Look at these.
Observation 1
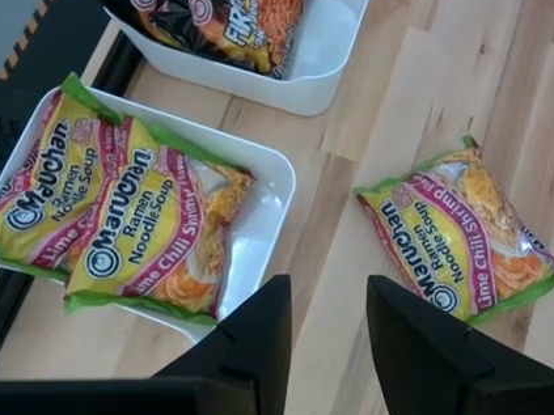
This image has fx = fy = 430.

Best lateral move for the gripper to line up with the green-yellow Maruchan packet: right.
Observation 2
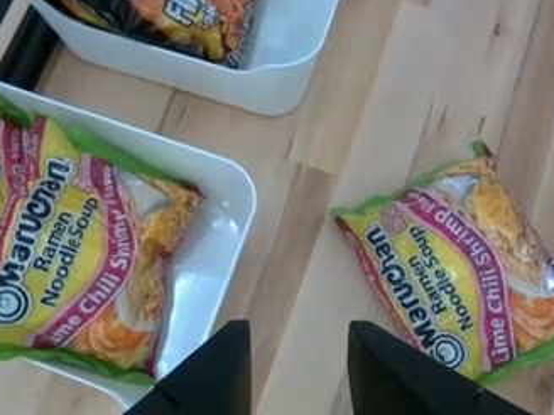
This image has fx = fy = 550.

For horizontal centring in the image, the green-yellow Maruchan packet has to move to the left.
